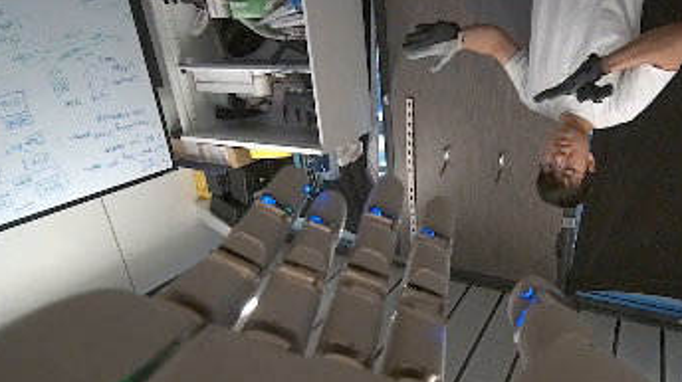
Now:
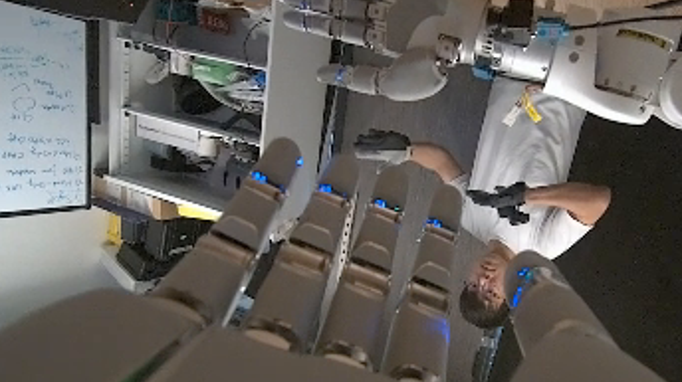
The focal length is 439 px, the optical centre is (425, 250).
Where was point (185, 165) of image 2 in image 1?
[246, 110]
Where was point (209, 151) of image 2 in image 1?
[264, 90]
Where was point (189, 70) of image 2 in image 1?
[228, 10]
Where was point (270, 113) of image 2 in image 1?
[313, 36]
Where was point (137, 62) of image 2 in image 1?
[179, 16]
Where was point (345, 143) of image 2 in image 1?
[391, 48]
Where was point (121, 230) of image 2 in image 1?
[208, 184]
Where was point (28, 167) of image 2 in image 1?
[118, 142]
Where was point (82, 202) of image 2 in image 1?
[169, 165]
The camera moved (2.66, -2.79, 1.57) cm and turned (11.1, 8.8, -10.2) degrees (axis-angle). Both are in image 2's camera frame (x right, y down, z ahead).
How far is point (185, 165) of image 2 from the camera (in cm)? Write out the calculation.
Same point in image 1: (246, 110)
Lens distortion: small, but non-square pixels can throw off triangulation
Depth by eye: about 221.2 cm
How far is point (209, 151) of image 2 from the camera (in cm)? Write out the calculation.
Same point in image 1: (264, 90)
Lens distortion: small, but non-square pixels can throw off triangulation
Depth by eye: about 202.4 cm
